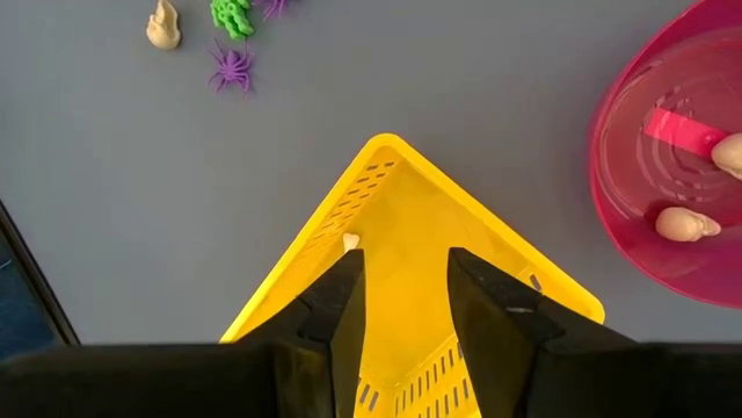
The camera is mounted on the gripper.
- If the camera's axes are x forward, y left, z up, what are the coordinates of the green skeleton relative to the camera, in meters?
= (0.195, 0.075, 0.096)
